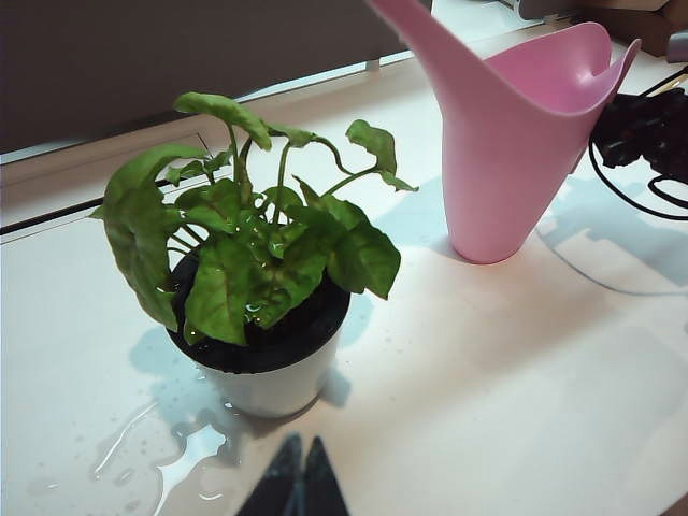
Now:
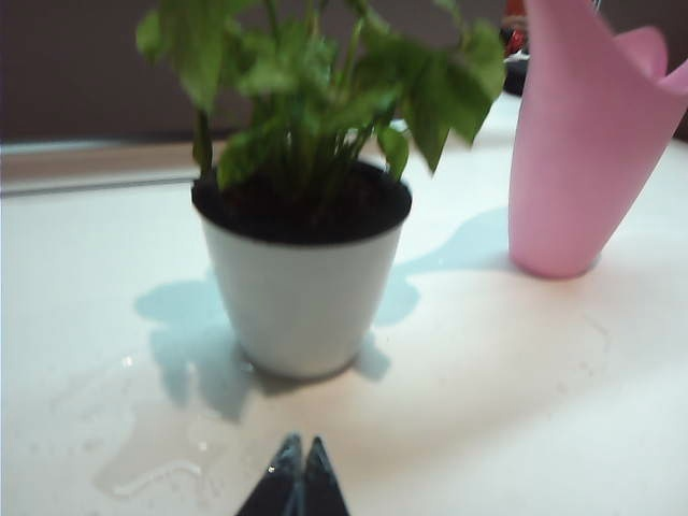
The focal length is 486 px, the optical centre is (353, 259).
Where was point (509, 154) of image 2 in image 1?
hidden
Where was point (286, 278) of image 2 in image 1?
[256, 383]
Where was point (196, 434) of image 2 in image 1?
[207, 482]
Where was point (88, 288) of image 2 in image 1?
[85, 347]
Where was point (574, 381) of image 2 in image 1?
[498, 377]
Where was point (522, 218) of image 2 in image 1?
[457, 224]
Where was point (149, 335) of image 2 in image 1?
[150, 390]
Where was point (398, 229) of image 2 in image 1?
[341, 322]
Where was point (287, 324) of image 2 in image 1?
[263, 398]
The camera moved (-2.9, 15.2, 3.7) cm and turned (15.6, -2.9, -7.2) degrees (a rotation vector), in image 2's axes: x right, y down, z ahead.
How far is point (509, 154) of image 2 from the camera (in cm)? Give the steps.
In image 1: hidden, so can't triangulate
Depth ≈ 77.1 cm
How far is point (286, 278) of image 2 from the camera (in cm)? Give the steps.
In image 1: (256, 383)
Lens distortion: small
Corrected for the turn = (256, 383) rotated by (-15.6, 2.9, 7.2) degrees = (247, 522)
Shift in y = 522 - 278 = 244 px
Pixels from centre = 522 - 259 = 263 px
Depth = (focal length × move down - pixels from centre × move ahead) / shift = (486 × 15.2 - 263 × 3.7) / 244 = (7387.2 - 973.1) / 244 = 6414.1 / 244 = 26.3 cm
